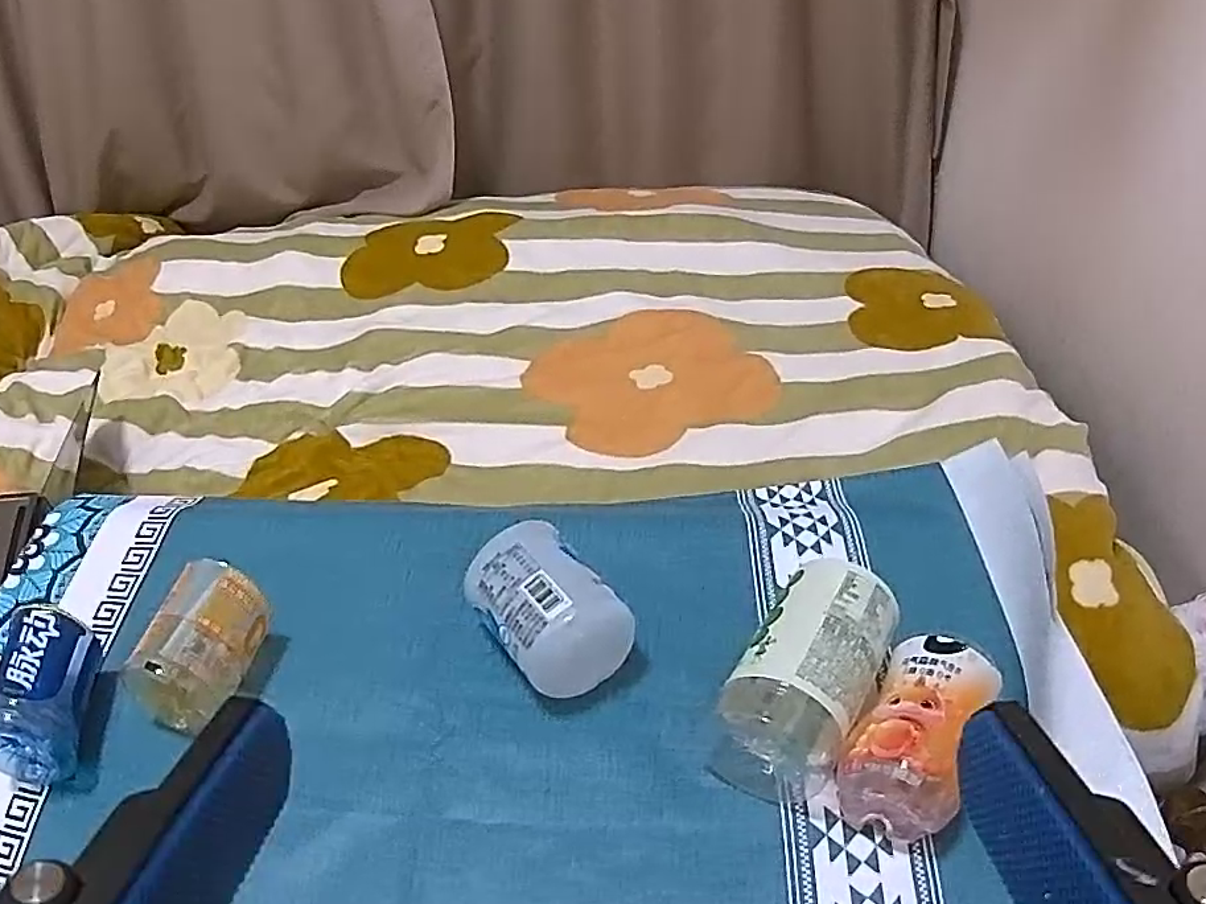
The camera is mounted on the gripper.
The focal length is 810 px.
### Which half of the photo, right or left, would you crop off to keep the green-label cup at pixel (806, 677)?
Left

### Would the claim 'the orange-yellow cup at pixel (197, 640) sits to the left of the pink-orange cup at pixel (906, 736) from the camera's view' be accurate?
Yes

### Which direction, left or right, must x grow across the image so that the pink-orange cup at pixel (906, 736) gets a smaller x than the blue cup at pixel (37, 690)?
Left

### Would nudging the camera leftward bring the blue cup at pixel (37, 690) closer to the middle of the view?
Yes

